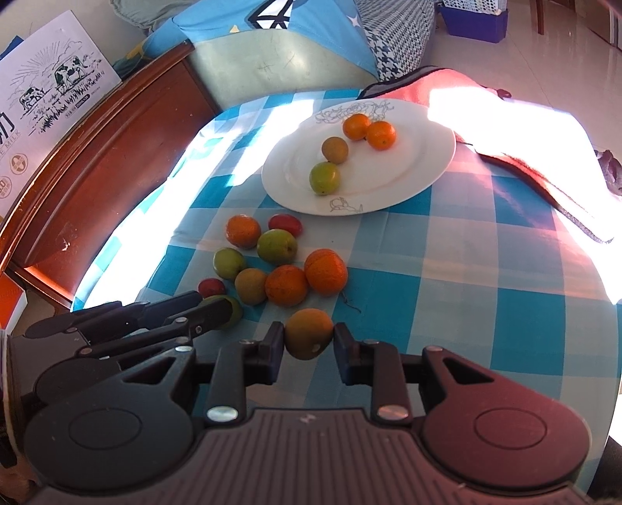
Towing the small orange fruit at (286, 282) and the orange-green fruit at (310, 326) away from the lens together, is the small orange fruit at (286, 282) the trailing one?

No.

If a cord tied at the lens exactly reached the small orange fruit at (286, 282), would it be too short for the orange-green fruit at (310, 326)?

No.

